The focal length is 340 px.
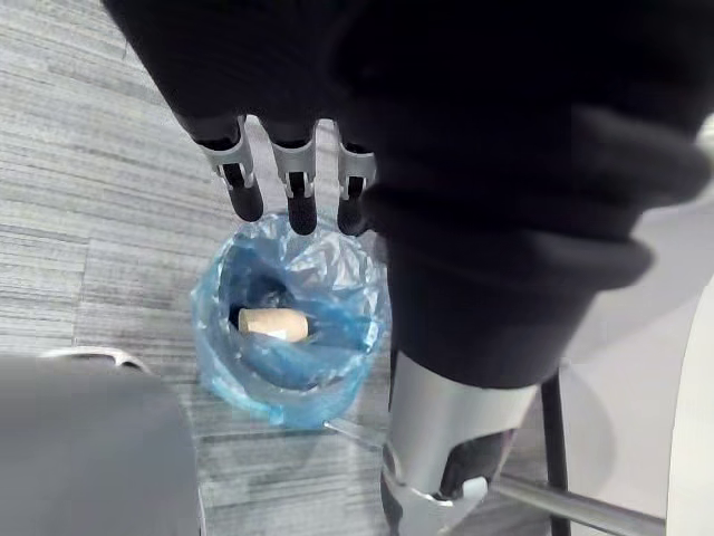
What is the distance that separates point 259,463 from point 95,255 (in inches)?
16.19

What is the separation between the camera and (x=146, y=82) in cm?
56.6

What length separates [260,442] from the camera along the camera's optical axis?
56.6 cm

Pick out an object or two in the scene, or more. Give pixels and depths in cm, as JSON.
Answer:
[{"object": "blue bag", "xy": [292, 328], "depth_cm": 49.5}]

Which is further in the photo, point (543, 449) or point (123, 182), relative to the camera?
point (543, 449)

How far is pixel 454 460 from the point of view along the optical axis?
0.081 meters

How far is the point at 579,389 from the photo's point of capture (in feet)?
2.921

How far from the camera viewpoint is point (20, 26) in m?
0.489

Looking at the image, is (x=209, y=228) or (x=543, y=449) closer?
(x=209, y=228)

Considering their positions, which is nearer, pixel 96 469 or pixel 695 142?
pixel 695 142

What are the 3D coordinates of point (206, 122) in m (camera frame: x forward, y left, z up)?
(0.087, 0.041, 0.040)

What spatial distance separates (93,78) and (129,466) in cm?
64.5

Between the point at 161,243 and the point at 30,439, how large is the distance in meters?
0.504

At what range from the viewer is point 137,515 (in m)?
0.135

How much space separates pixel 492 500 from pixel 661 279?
633mm

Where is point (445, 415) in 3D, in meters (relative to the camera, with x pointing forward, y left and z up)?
(0.076, -0.018, -0.031)

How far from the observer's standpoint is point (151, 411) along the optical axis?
14.6 cm

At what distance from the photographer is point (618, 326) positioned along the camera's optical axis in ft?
2.716
